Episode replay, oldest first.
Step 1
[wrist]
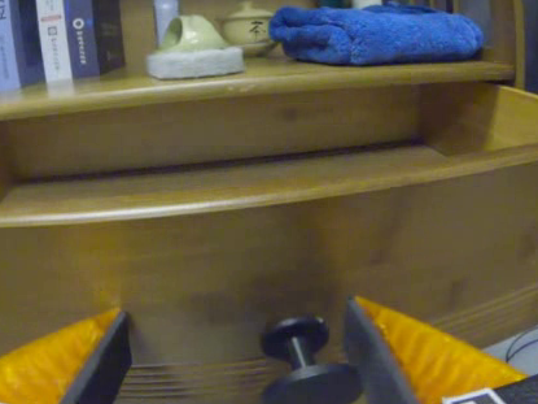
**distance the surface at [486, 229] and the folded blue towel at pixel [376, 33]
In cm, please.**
23.4 centimeters.

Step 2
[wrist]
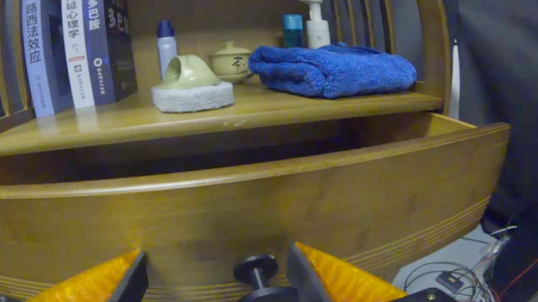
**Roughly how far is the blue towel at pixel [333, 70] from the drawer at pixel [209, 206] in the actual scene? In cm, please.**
19.9 centimeters.

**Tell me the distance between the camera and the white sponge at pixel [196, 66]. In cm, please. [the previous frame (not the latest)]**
32.0 centimeters.

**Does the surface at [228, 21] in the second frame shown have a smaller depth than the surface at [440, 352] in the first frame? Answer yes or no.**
No.

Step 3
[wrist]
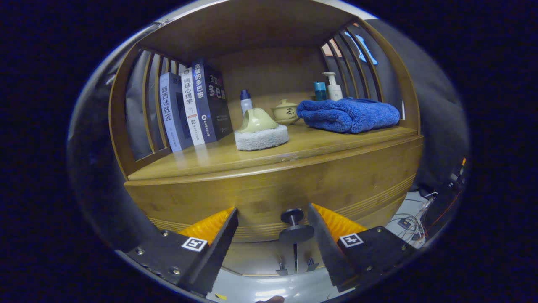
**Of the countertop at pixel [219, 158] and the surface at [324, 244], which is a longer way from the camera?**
The countertop at pixel [219, 158].

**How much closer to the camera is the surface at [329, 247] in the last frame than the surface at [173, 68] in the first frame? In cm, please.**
25.2 centimeters.

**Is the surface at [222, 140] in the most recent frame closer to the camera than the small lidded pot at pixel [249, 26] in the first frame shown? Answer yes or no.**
Yes.

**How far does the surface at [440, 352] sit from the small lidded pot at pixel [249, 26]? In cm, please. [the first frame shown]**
49.0 centimeters.

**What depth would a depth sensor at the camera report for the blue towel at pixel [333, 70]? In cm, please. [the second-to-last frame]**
26.0 centimeters.

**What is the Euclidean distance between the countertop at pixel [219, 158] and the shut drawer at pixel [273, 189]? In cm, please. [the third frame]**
8.6 centimeters.

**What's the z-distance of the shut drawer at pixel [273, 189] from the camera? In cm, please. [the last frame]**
14.0 centimeters.

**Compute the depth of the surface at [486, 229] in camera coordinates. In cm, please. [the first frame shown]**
16.1 centimeters.

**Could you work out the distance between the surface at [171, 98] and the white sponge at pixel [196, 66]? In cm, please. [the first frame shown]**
4.7 centimeters.

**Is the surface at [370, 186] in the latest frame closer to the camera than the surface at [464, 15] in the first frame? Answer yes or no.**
Yes.

